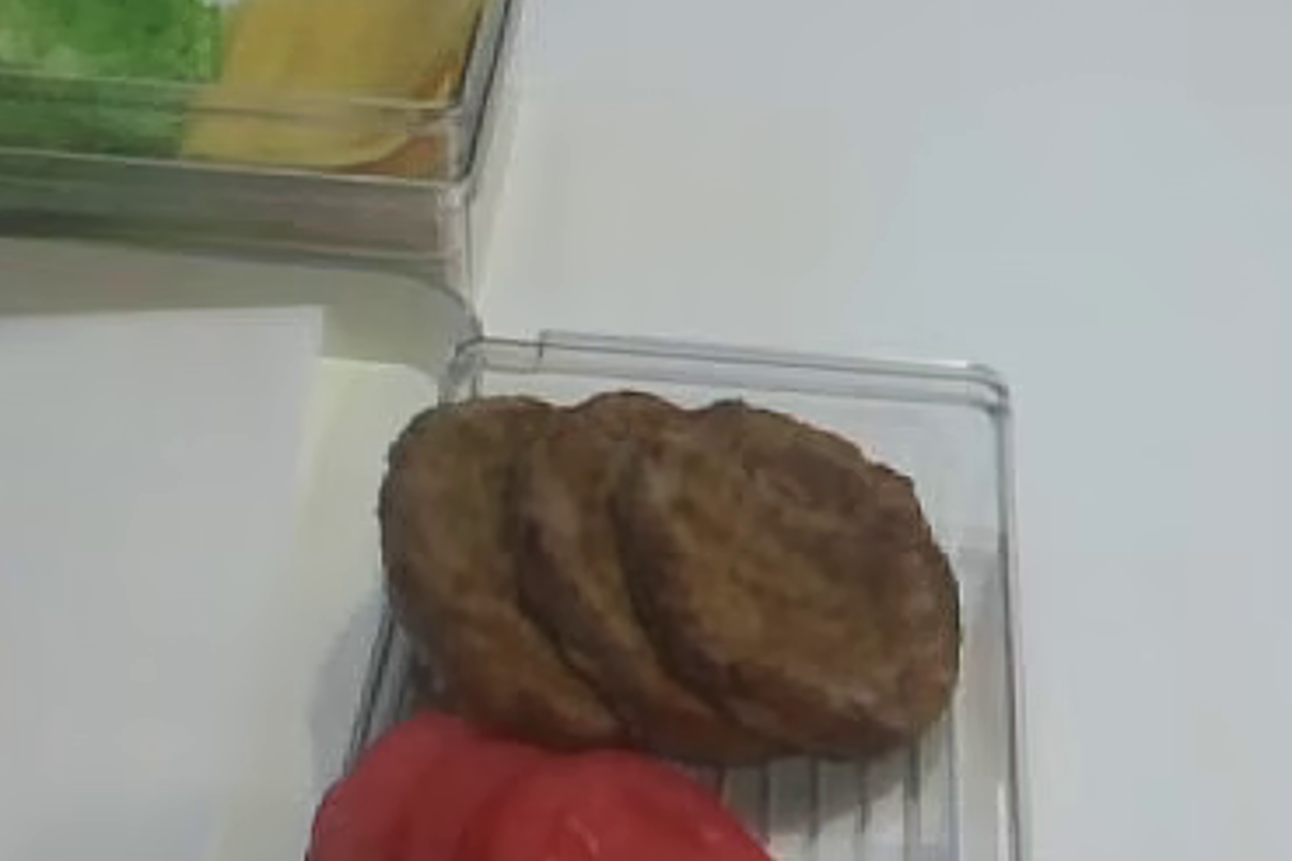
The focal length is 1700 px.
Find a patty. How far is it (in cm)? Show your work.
Pixel: (505, 677)
Edge pixels: (453, 407), (520, 737)
Apparent span = √((520 − 453)² + (737 − 407)²) = 337 px
Physical span ≈ 7.4 cm
Distance from the camera = focal length × physical span ÷ apparent span = 1700 × 7.4 ÷ 337 = 37.3 cm
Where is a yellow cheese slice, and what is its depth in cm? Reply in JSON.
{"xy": [334, 82], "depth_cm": 48.1}
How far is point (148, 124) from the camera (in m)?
0.45
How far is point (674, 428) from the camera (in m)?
0.38
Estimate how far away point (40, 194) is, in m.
0.45
